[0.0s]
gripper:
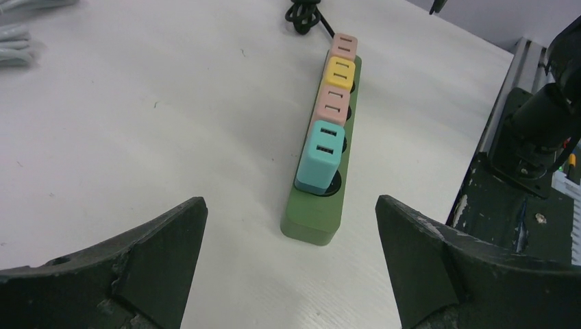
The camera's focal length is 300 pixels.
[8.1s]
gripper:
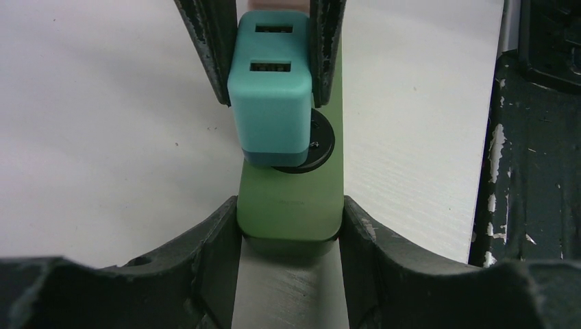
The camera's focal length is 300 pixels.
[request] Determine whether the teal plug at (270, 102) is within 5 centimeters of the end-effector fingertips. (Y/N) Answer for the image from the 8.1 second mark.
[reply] N.
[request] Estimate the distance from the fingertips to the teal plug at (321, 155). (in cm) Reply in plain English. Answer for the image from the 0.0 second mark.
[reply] The teal plug at (321, 155) sits 6.9 centimeters from the gripper's fingertips.
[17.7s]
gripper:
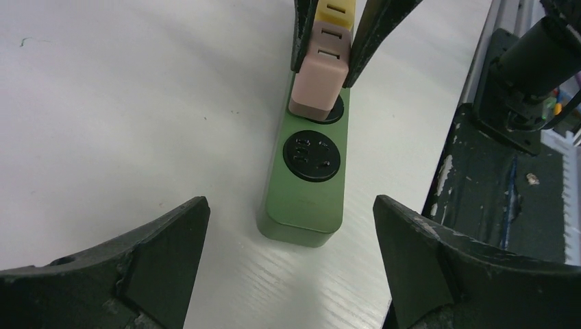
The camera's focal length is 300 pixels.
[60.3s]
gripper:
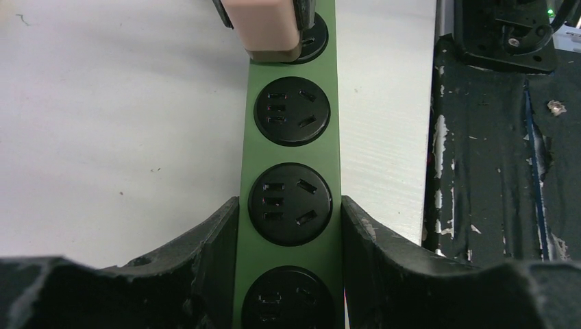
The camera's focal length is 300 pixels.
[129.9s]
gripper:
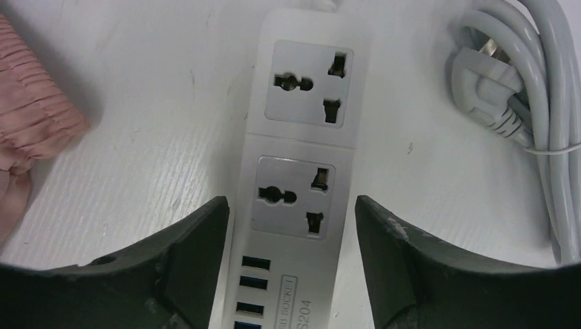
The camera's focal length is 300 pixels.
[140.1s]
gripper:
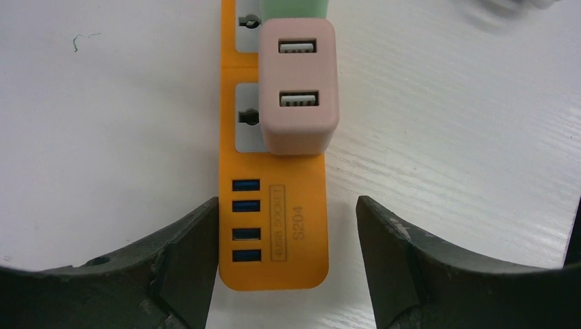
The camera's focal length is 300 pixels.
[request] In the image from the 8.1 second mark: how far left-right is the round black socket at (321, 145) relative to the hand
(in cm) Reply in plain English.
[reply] Seen from the wrist camera, the round black socket at (321, 145) is offset from the fingertips by 1.4 centimeters to the right.
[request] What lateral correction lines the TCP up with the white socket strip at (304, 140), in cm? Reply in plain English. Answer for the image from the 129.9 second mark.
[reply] The left-right offset of the white socket strip at (304, 140) with respect to the end effector is 0.6 centimeters to the right.
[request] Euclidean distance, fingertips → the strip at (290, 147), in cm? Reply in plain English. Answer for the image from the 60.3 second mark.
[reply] Measured from the fingertips, the strip at (290, 147) is 2.9 centimeters away.
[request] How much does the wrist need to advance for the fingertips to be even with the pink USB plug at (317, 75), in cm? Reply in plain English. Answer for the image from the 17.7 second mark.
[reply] Projected onto the approach axis, the distance from the fingertips to the pink USB plug at (317, 75) comes to 6.3 centimeters.
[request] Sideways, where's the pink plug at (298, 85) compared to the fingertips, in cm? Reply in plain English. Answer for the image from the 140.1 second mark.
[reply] Compared with the fingertips, the pink plug at (298, 85) sits off to the side by 0.3 centimeters to the right.
